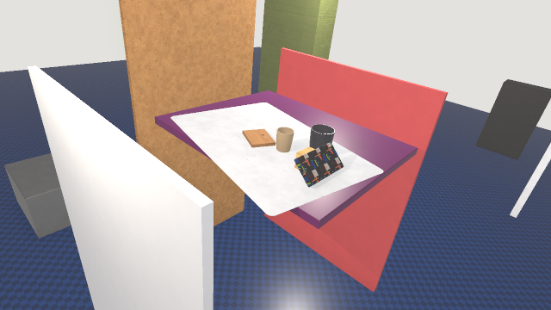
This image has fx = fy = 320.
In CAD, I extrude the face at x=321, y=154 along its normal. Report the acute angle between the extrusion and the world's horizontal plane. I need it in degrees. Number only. 46
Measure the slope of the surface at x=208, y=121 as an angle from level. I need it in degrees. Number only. 0
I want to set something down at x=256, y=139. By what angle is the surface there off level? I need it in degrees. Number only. 0
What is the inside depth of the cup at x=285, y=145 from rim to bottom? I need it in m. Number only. 0.067
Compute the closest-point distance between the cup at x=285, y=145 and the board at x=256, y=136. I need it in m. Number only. 0.011
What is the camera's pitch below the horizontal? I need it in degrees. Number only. 29
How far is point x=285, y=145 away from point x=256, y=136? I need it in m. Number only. 0.129
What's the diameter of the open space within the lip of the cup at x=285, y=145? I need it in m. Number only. 0.050
